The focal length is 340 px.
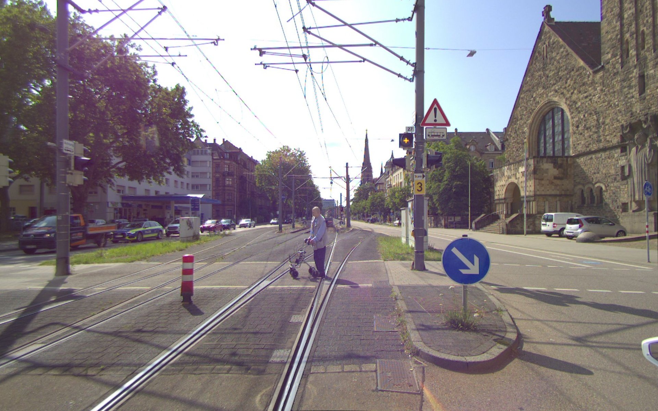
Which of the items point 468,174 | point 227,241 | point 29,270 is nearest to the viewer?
point 29,270

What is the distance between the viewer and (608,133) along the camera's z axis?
26.7 meters

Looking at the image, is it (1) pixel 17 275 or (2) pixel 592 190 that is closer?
(1) pixel 17 275

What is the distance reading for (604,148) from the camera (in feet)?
89.0

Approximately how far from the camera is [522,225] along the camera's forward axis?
28.9 meters

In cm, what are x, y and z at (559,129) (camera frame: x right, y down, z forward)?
(2243, -736, 3318)

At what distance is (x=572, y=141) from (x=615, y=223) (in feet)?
34.9

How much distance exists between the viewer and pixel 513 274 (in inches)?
328

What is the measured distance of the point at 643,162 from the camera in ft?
76.7

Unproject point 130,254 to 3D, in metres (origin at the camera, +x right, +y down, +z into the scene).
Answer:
(-6.87, 1.53, 11.55)

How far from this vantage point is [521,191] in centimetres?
3250

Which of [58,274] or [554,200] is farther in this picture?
[554,200]

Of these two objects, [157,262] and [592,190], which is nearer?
[157,262]

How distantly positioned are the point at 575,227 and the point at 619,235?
2581mm

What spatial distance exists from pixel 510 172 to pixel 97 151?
43.5m

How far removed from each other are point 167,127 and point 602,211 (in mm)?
41073

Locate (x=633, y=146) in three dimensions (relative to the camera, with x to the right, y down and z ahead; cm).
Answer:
(2153, -424, 2402)

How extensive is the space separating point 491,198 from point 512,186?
883 centimetres

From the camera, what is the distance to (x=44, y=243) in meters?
16.4

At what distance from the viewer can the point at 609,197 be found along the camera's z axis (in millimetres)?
26701

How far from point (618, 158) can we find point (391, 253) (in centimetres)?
2490

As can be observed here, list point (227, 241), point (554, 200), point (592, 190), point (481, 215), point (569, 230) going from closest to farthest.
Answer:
point (227, 241) → point (569, 230) → point (592, 190) → point (554, 200) → point (481, 215)

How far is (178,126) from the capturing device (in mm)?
35519
